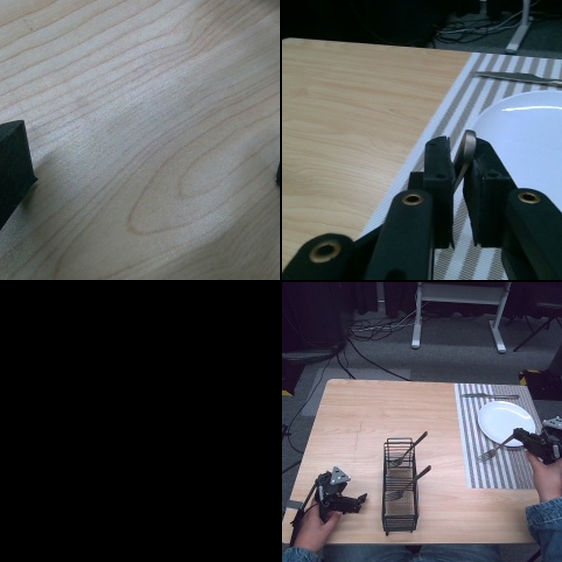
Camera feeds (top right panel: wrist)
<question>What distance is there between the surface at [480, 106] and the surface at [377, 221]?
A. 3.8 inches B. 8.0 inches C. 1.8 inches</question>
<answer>B.</answer>
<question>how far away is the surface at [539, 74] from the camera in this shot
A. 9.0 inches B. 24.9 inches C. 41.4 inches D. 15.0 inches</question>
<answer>D.</answer>
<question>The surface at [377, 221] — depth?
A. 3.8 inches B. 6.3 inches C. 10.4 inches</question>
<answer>C.</answer>
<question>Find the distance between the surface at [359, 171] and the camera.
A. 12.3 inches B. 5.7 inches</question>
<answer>A.</answer>
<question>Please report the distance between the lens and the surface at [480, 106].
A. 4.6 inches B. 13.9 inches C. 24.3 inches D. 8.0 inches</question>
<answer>B.</answer>
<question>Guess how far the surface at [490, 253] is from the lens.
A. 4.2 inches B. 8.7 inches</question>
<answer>B.</answer>
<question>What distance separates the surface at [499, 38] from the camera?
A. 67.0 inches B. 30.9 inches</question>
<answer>A.</answer>
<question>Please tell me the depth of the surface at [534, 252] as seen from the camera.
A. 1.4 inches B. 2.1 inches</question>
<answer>B.</answer>
